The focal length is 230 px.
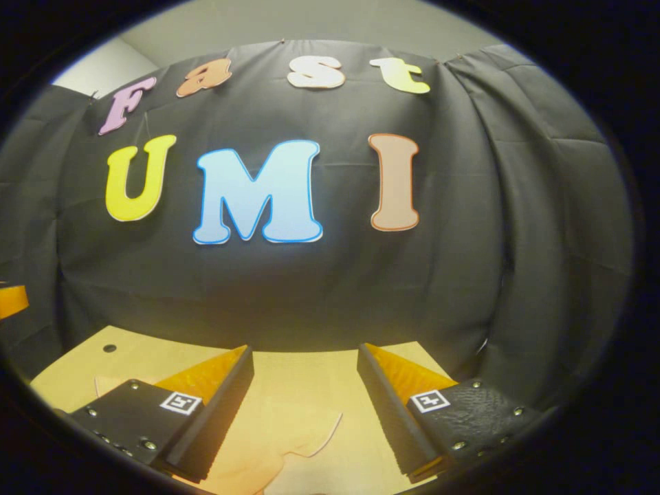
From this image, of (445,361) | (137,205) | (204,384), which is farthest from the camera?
(445,361)

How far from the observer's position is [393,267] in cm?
63.7

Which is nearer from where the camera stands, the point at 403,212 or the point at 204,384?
the point at 204,384

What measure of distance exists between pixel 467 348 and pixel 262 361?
70.9cm

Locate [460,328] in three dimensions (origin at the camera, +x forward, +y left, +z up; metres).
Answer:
(0.640, -0.475, -0.316)

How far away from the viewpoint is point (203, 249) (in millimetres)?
564

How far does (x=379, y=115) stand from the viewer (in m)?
0.644

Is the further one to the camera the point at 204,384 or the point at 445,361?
the point at 445,361

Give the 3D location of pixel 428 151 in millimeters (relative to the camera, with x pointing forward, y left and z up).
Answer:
(652, -352, 377)

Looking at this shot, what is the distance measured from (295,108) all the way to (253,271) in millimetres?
632

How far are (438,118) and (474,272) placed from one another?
67.4cm

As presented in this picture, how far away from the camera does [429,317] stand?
2.139 ft

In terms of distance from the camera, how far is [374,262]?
631 mm

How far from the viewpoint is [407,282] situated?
0.643 metres

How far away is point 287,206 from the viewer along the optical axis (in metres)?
0.595

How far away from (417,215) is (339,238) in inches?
10.19

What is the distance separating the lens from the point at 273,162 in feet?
1.953

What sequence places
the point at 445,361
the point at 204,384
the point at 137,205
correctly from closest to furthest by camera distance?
1. the point at 204,384
2. the point at 137,205
3. the point at 445,361

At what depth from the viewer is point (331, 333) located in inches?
24.82

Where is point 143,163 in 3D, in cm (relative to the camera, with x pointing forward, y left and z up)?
(52.2, 65.3, 35.5)

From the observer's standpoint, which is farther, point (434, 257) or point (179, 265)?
point (434, 257)

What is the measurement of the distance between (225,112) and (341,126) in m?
0.419

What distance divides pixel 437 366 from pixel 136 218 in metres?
1.051
